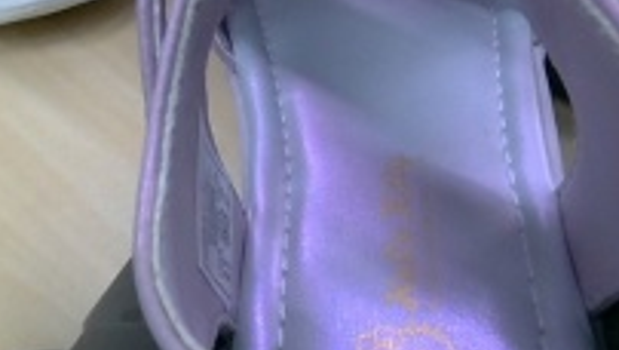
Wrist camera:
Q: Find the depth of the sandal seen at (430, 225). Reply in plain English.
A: The camera is 9.3 cm from the sandal seen at (430, 225).
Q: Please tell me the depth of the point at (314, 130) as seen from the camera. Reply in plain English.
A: 10.5 cm or so.
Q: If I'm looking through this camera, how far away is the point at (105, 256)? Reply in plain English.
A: It's roughly 19.3 cm from the lens.
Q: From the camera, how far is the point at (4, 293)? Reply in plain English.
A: Looks like 18.7 cm.
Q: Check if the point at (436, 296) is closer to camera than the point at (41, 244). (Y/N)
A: Y
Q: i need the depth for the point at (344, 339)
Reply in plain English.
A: Somewhere near 8.5 cm.
